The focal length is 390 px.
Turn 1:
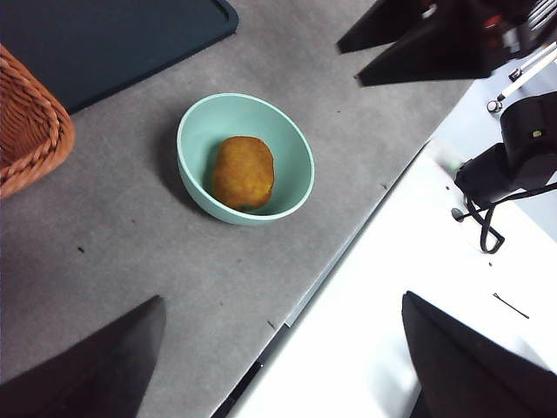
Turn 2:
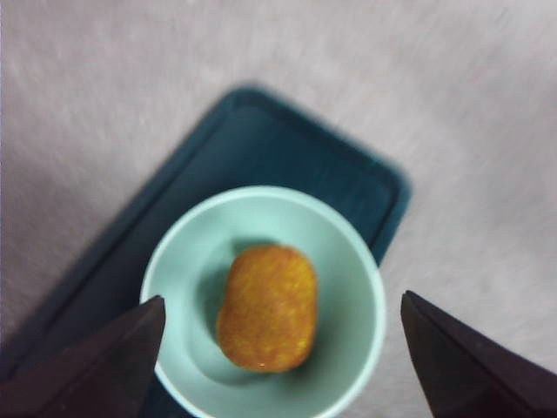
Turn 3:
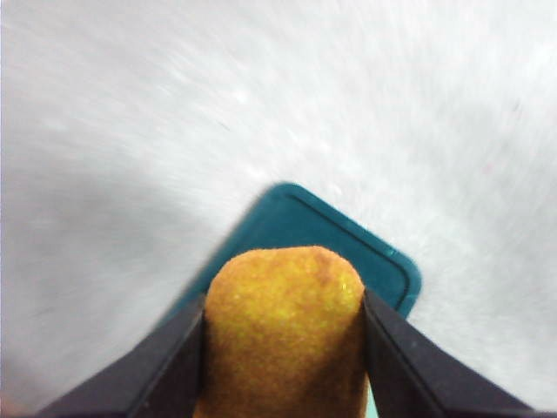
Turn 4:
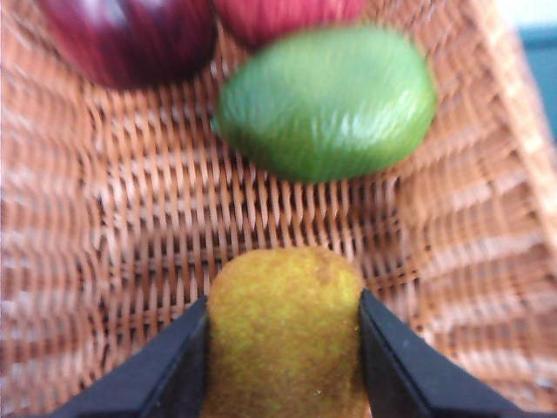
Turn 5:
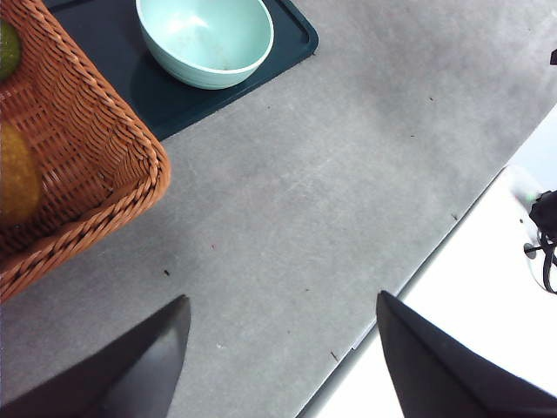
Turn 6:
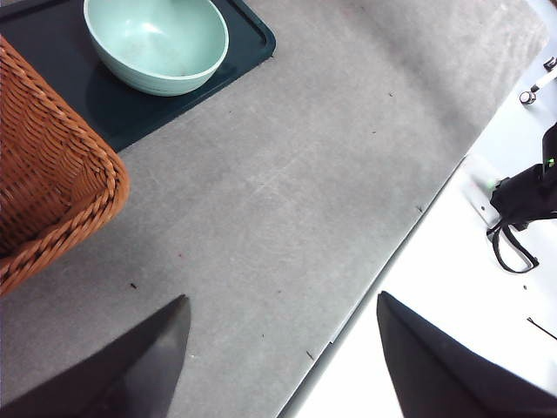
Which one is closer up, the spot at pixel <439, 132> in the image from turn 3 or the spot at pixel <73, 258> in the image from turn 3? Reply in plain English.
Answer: The spot at pixel <73, 258> in the image from turn 3, I think.
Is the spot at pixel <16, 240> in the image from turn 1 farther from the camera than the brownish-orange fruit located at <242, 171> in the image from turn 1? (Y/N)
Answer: N
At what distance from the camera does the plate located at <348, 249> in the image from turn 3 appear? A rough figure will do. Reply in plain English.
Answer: Close to 0.36m.
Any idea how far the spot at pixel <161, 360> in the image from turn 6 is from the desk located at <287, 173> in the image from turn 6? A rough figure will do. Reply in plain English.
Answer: About 0.32m apart.
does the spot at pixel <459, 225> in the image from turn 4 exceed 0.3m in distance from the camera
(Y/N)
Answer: N
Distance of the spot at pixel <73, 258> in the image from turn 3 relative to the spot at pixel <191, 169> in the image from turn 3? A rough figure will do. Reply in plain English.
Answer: Just about 0.12m.
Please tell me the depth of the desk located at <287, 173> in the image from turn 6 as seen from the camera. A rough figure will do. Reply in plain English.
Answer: 0.41m from the camera.
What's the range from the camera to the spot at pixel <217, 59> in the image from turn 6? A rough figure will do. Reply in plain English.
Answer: Somewhere near 0.36m.
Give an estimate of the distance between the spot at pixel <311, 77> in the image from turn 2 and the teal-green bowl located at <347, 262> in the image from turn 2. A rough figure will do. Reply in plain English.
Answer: Looks like 0.17m.
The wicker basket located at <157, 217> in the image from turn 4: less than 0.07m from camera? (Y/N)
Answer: N
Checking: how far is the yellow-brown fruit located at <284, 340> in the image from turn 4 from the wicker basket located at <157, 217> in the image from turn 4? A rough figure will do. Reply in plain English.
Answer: approx 0.09m
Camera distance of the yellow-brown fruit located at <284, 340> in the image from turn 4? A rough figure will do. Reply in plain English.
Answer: Roughly 0.10m.
